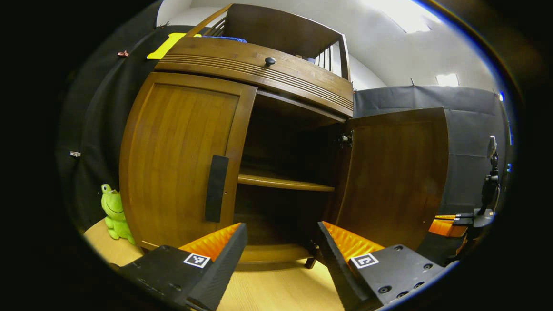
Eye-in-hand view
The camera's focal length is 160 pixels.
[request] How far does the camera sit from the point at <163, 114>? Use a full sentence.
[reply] The photo places the point at <163, 114> at a depth of 9.2 inches.
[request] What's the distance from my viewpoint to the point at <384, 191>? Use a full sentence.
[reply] The camera is separated from the point at <384, 191> by 10.2 inches.
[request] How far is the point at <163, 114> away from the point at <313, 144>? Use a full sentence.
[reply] The estimated distance from the point at <313, 144> to the point at <163, 114> is 18.9 inches.
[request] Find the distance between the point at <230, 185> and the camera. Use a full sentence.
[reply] Looking through the camera, the point at <230, 185> is about 11.4 inches away.
